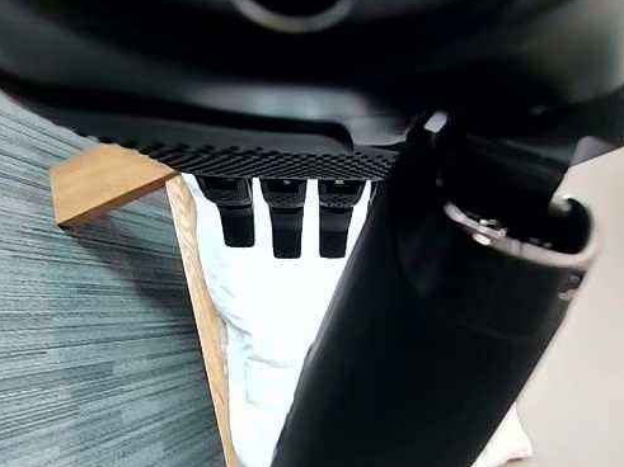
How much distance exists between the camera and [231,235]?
15.7cm

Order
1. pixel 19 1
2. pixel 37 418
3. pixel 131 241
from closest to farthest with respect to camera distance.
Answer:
pixel 19 1, pixel 37 418, pixel 131 241

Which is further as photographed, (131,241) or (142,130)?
(131,241)

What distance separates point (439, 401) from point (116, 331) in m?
0.981

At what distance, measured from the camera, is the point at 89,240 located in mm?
929

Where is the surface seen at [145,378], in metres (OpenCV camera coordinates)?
(-0.400, 0.351, 0.923)

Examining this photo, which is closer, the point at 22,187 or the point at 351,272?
the point at 351,272

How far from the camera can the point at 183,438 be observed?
0.959m

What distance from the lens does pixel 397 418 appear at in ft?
0.225

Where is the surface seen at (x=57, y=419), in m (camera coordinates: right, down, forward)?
(-0.475, 0.349, 0.717)

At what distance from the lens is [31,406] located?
0.688 meters

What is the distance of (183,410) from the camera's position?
0.994 m

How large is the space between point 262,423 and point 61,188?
694 mm

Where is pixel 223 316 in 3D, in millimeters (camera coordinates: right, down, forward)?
(-173, 162, 745)

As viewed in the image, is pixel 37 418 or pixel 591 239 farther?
pixel 37 418

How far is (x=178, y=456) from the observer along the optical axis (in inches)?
36.50

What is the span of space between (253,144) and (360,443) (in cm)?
6.0

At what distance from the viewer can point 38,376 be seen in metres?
0.718

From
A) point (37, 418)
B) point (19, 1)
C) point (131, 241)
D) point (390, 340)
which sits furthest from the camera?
point (131, 241)

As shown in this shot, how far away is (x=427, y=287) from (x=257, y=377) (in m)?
0.674

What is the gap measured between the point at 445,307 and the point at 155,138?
0.054 m

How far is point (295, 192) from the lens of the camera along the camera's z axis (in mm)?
139

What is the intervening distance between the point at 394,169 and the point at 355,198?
0.295 feet
